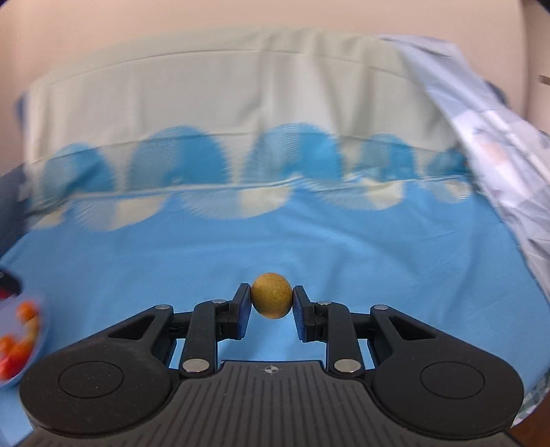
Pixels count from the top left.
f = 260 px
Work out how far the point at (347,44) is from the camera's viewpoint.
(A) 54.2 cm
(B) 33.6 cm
A
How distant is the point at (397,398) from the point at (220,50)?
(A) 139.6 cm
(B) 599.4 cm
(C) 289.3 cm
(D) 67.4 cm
D
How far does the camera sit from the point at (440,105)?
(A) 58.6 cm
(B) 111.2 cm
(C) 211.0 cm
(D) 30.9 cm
A
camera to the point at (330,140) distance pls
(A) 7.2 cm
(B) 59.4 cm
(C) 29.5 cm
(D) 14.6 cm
B
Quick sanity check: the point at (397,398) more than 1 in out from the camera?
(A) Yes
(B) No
A
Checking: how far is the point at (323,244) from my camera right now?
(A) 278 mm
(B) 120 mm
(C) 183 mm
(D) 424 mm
D
